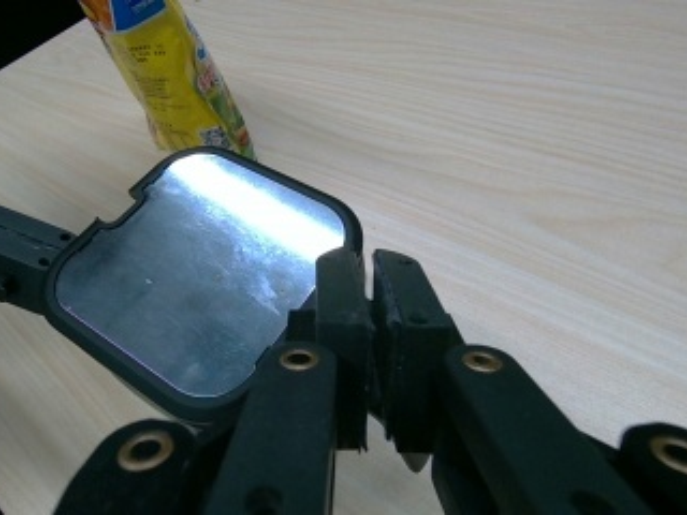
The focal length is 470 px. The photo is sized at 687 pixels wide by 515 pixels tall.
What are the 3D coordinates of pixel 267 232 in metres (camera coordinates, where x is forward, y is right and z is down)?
(0.126, -0.021, -0.007)

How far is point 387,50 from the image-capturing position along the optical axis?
35.7cm

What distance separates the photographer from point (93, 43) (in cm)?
43.9

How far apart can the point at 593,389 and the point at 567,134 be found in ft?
0.508

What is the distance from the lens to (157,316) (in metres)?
0.122

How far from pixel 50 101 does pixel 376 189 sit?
306mm

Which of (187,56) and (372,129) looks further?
(372,129)

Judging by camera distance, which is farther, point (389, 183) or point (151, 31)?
point (389, 183)

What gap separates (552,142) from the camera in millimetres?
272

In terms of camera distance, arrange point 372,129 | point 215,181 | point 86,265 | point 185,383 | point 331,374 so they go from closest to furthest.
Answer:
1. point 331,374
2. point 185,383
3. point 86,265
4. point 215,181
5. point 372,129

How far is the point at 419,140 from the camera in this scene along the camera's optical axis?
0.946 ft

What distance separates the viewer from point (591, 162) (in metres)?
0.259

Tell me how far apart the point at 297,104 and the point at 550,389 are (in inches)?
9.58

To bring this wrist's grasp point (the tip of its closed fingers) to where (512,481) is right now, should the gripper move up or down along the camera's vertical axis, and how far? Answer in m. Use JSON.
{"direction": "down", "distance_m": 0.017}

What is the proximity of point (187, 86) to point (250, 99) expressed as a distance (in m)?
0.124

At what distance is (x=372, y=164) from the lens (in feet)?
0.921

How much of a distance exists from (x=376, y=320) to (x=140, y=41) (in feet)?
0.609

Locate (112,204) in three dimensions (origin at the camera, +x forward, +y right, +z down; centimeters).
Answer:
(29.1, -14.8, -3.4)

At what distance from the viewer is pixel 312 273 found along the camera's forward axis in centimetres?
11.5

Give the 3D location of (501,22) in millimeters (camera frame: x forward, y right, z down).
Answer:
(358, 119, -179)

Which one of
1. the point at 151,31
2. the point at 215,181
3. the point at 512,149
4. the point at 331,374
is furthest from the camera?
the point at 512,149

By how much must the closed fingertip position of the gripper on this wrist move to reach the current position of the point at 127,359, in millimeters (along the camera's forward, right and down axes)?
(2, -58, 19)

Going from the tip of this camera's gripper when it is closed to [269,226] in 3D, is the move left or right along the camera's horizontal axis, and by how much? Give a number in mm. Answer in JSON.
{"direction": "left", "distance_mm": 24}

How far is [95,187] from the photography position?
304 mm

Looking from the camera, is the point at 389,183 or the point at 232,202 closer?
the point at 232,202

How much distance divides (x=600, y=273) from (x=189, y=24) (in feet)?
0.721

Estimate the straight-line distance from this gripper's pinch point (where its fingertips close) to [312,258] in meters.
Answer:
0.015
